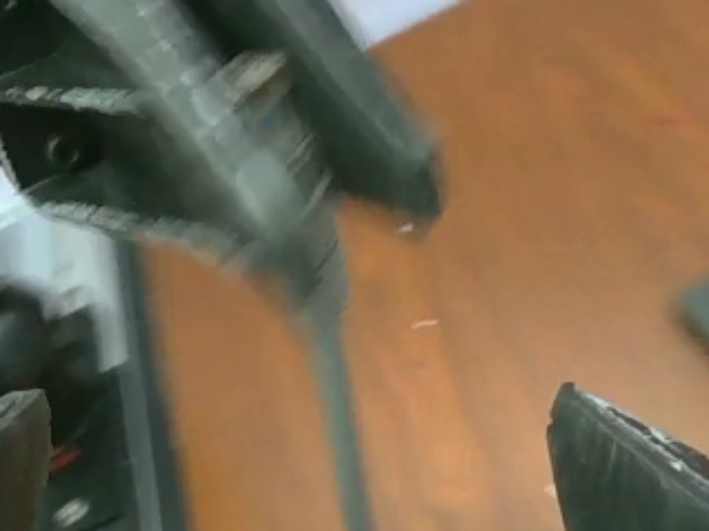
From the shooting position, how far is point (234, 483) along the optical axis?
0.584 meters

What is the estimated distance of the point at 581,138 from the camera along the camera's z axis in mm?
656

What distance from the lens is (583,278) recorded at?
584mm

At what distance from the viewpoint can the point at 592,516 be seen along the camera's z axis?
12.9cm

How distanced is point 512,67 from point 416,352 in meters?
0.269

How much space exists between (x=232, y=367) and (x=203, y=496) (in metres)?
0.101

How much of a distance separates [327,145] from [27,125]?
6.6 cm

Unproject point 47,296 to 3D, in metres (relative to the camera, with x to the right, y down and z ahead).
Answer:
(-0.211, 0.022, 0.591)

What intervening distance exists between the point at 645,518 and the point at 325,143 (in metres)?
0.066

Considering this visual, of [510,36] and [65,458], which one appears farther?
[510,36]

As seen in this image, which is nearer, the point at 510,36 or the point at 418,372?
the point at 418,372

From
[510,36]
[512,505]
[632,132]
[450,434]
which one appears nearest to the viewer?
[512,505]

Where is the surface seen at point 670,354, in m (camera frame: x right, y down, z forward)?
(0.188, 0.054, 0.532)

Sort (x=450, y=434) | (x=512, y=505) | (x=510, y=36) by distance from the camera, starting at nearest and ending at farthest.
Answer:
1. (x=512, y=505)
2. (x=450, y=434)
3. (x=510, y=36)

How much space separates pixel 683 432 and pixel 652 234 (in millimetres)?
143

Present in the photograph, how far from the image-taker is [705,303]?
517mm

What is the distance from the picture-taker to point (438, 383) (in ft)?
1.889

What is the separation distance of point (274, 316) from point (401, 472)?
6.66 inches

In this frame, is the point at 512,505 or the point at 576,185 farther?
the point at 576,185

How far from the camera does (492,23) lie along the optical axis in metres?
0.767

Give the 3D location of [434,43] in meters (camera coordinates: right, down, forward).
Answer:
(0.069, -0.194, 0.778)

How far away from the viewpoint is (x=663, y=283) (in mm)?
563

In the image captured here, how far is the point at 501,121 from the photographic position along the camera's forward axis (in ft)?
2.283
